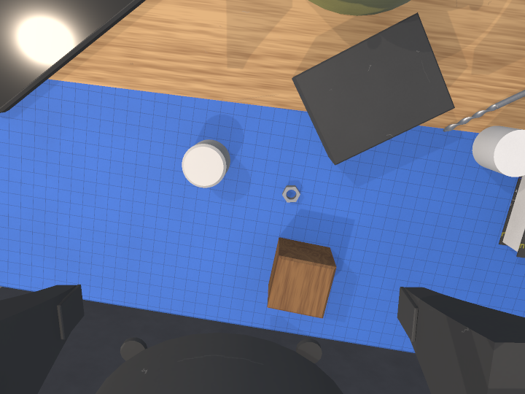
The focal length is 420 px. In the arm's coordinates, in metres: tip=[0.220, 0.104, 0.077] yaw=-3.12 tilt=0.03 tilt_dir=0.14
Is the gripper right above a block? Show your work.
Block: pixel (301, 278)
Going straight down, the gripper lands at: (257, 205)
Offset right in the image ≈ 0.026 m
Offset up in the image ≈ -0.034 m
Image right, in the arm's axes = (cos(yaw), sin(yaw)) = (cos(-3.12), sin(-3.12)) = (-1.000, -0.022)
Image up, in the arm's axes = (-sin(yaw), cos(yaw)) = (0.022, -1.000)
Move = offset right * image right + offset up * image up = 0.026 * (-1.000, -0.022) + (-0.034) * (0.022, -1.000) = (-0.027, 0.033) m
Target = tip + move = (0.220, 0.104) + (-0.027, 0.033) = (0.193, 0.137) m
Distance to move = sqrt((-0.027)^2 + 0.033^2) = 0.043 m
Lined up (within 0.02 m)? 0.043 >= 0.02, so no
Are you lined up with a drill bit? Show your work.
Drill bit: pixel (488, 109)
Going straight down, the gripper lands at: (257, 205)
Offset right in the image ≈ 0.134 m
Offset up in the image ≈ 0.060 m
Image right, in the arm's axes = (cos(yaw), sin(yaw)) = (cos(-3.12), sin(-3.12)) = (-1.000, -0.022)
Image up, in the arm's axes = (-sin(yaw), cos(yaw)) = (0.022, -1.000)
Move = offset right * image right + offset up * image up = 0.134 * (-1.000, -0.022) + 0.060 * (0.022, -1.000) = (-0.133, -0.063) m
Target = tip + move = (0.220, 0.104) + (-0.133, -0.063) = (0.087, 0.041) m
Distance to move = sqrt((-0.133)^2 + (-0.063)^2) = 0.147 m
Lined up (within 0.02 m)? 0.147 >= 0.02, so no
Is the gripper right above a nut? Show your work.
Nut: pixel (294, 197)
Going straight down, the gripper lands at: (257, 205)
Offset right in the image ≈ 0.023 m
Offset up in the image ≈ 0.007 m
Image right, in the arm's axes = (cos(yaw), sin(yaw)) = (cos(-3.12), sin(-3.12)) = (-1.000, -0.022)
Image up, in the arm's axes = (-sin(yaw), cos(yaw)) = (0.022, -1.000)
Move = offset right * image right + offset up * image up = 0.023 * (-1.000, -0.022) + 0.007 * (0.022, -1.000) = (-0.023, -0.008) m
Target = tip + move = (0.220, 0.104) + (-0.023, -0.008) = (0.197, 0.096) m
Distance to move = sqrt((-0.023)^2 + (-0.008)^2) = 0.024 m
Lined up (within 0.02 m)? 0.024 >= 0.02, so no
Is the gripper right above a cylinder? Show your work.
Cylinder: pixel (205, 163)
Going straight down, the gripper lands at: (257, 205)
Offset right in the image ≈ -0.028 m
Offset up in the image ≈ 0.031 m
Image right, in the arm's axes = (cos(yaw), sin(yaw)) = (cos(-3.12), sin(-3.12)) = (-1.000, -0.022)
Image up, in the arm's axes = (-sin(yaw), cos(yaw)) = (0.022, -1.000)
Move = offset right * image right + offset up * image up = -0.028 * (-1.000, -0.022) + 0.031 * (0.022, -1.000) = (0.029, -0.030) m
Target = tip + move = (0.220, 0.104) + (0.029, -0.030) = (0.249, 0.074) m
Distance to move = sqrt(0.029^2 + (-0.030)^2) = 0.042 m
Lined up (within 0.02 m)? 0.042 >= 0.02, so no
